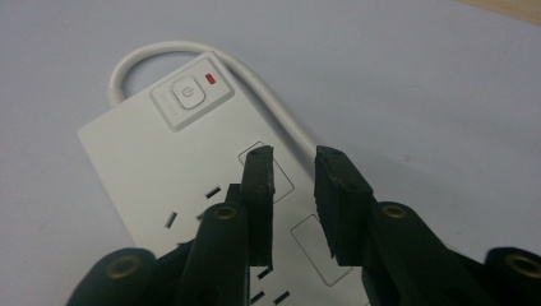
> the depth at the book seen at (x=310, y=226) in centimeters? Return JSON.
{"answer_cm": null}
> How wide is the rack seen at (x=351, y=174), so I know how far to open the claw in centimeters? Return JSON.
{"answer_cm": null}
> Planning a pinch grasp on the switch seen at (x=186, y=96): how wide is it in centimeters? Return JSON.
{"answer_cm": 1.3}
